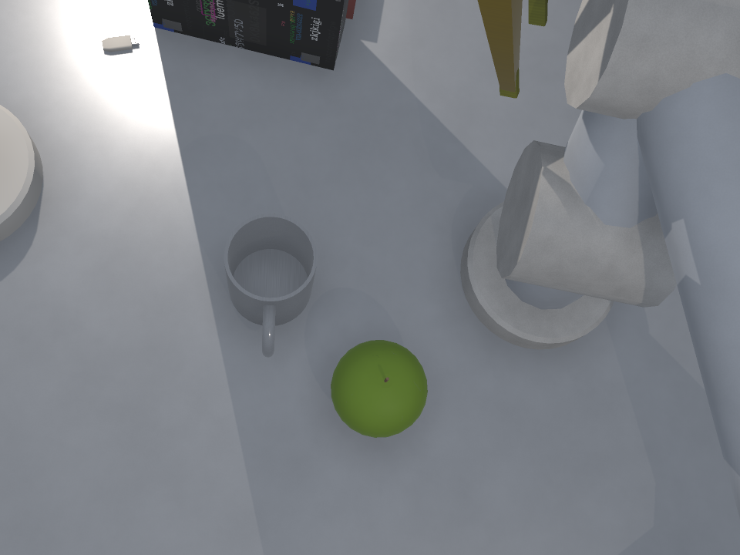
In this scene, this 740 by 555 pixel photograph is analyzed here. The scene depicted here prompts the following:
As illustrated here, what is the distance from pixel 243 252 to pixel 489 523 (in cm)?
31.8

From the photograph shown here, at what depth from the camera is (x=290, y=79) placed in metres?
0.769

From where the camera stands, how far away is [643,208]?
54.5 cm

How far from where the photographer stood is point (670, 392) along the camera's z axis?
72.3cm

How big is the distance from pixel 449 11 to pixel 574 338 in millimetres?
368

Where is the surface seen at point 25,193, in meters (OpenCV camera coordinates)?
(-0.296, -0.073, 0.668)

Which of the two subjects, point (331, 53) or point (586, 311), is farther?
point (331, 53)

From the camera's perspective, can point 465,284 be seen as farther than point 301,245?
Yes

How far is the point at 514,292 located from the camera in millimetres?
693

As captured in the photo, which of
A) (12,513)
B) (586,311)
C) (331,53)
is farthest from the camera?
(331,53)

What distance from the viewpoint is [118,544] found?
0.626 meters

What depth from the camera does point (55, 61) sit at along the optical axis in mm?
742

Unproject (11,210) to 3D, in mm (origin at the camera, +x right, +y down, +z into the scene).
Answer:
(-305, -57, 661)

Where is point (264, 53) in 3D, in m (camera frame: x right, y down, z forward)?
(-0.105, -0.222, 0.772)

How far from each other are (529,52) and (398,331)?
0.336 m

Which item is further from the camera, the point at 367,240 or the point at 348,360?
the point at 367,240

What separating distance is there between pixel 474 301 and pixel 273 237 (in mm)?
189

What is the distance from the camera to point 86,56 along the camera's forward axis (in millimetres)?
748

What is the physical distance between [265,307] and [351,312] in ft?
0.350

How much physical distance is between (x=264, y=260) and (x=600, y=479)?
0.359 m

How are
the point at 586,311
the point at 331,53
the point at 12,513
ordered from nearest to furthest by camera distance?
1. the point at 12,513
2. the point at 586,311
3. the point at 331,53

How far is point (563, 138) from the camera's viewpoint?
31.04 inches

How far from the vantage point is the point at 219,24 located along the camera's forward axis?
0.739m
